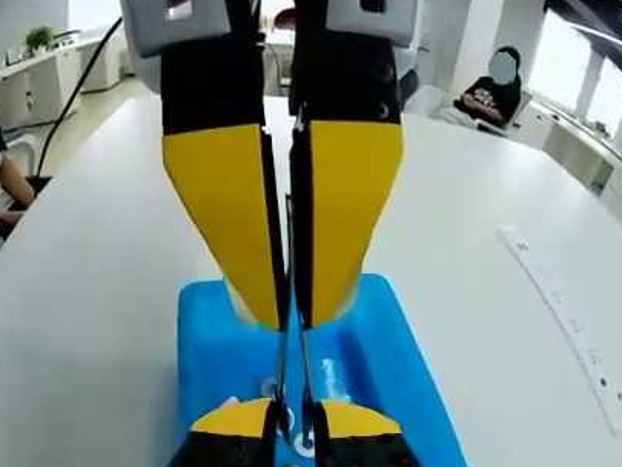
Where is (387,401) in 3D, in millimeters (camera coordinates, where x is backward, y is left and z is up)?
(-173, -47, -100)

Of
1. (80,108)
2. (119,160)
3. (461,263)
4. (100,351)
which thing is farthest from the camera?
(80,108)

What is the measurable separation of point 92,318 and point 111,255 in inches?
2.66

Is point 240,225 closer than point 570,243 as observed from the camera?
Yes

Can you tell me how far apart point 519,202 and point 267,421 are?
0.531 meters

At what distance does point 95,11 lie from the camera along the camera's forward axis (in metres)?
2.831

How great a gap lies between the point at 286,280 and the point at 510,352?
0.246 meters

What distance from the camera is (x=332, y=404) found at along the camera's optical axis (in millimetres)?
95

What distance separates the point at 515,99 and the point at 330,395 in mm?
2244

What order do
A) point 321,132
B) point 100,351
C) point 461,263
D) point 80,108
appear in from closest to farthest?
point 321,132 < point 100,351 < point 461,263 < point 80,108

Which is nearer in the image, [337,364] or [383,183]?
[383,183]

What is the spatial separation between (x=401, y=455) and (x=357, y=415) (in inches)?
0.89

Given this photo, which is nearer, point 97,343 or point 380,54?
point 380,54

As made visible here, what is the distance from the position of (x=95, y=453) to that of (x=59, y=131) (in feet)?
10.200

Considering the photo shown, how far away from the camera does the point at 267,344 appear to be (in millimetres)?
199

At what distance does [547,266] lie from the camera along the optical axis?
33.1 centimetres

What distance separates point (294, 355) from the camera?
7.78 inches

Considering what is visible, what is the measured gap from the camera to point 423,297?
10.27 inches

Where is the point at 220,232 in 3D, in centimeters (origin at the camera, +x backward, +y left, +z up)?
(-6.5, 1.9, 0.0)

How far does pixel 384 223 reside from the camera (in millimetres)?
337

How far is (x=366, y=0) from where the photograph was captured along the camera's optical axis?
67 mm

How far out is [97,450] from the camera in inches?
4.80

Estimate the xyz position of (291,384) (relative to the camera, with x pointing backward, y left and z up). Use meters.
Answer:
(-0.181, 0.012, -0.091)
